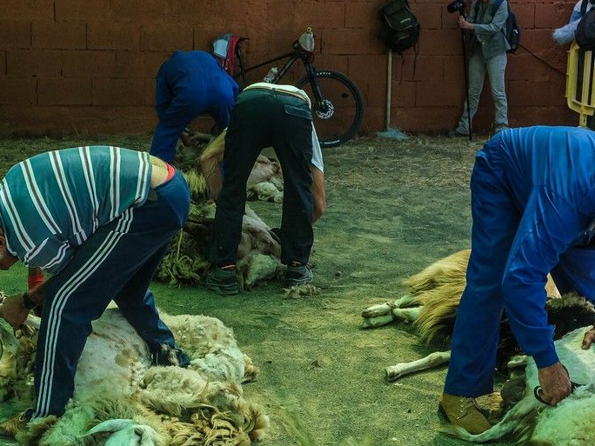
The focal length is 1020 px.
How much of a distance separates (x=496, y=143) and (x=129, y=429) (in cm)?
162

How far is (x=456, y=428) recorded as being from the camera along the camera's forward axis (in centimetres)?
375

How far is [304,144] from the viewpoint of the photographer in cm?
531

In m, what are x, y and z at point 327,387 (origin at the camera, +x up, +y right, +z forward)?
(-0.68, 0.13, 4.22)

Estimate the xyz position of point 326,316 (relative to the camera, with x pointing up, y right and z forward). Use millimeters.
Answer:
(-465, 147, 5077)

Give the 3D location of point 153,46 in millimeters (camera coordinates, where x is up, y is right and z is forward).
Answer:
(1712, -1387, 9953)

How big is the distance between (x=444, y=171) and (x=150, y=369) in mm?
5284

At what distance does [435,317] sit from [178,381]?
51.6 inches

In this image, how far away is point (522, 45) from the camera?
10513mm

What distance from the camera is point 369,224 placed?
6.91m

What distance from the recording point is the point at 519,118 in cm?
1070

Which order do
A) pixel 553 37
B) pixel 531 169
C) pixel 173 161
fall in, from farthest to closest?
pixel 553 37 → pixel 173 161 → pixel 531 169

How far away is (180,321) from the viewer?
14.6ft

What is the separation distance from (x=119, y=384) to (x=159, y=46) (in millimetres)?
6603

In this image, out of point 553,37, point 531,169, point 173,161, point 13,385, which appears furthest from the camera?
point 553,37

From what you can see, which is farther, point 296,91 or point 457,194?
point 457,194

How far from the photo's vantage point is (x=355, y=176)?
8579 millimetres

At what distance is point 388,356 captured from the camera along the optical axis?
4.53 m

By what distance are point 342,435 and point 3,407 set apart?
1297mm

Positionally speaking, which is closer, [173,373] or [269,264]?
[173,373]

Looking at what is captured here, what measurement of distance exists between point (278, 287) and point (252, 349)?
0.95 m

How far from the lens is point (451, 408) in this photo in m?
3.77

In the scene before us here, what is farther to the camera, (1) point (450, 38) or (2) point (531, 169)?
(1) point (450, 38)
